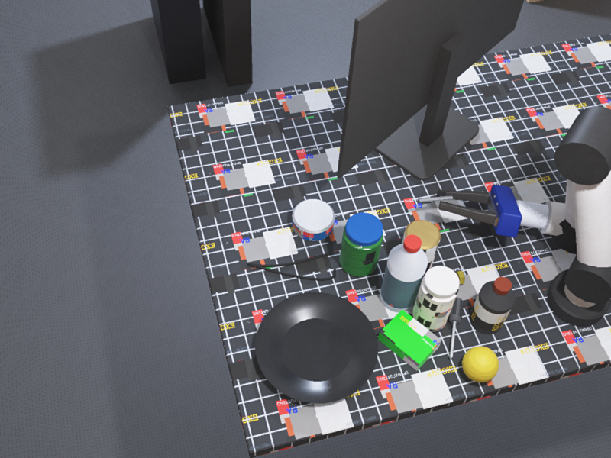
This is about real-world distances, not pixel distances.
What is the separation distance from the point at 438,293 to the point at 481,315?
4.91 inches

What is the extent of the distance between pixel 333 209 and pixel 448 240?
24.2 cm

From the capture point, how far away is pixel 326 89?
1.779m

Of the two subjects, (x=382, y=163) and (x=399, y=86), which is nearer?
(x=399, y=86)

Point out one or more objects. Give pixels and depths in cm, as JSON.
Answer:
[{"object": "bottle", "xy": [492, 306], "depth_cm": 134.9}]

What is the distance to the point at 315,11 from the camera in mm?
3133

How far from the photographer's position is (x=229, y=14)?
259.0 cm

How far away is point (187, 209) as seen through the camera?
8.277 ft

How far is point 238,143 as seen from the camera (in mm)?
1672

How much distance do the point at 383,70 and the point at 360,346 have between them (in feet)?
1.615

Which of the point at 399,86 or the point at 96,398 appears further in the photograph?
the point at 96,398

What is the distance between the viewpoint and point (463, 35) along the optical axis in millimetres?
1484

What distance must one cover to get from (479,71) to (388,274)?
706 mm

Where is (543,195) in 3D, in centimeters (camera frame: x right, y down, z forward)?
(50.4, -7.2, 162.2)

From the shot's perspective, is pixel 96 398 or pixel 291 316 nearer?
pixel 291 316

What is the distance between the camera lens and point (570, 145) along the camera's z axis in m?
1.155

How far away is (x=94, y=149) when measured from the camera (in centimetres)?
265.5

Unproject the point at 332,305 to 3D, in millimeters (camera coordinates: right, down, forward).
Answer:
(51, 143, 1428)
